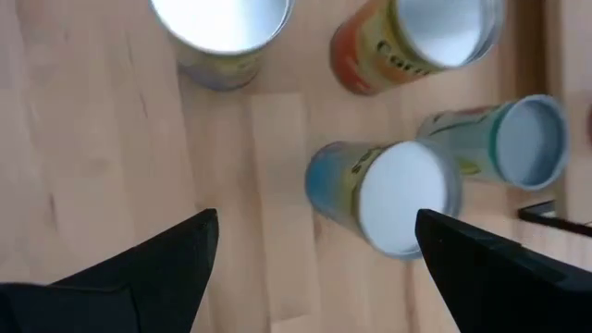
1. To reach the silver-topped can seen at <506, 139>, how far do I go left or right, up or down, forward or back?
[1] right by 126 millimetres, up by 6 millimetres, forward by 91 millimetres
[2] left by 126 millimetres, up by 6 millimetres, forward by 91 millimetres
1
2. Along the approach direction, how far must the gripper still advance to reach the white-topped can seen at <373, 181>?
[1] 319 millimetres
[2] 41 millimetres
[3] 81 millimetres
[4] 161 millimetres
2
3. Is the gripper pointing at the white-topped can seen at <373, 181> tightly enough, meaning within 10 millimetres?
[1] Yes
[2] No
2
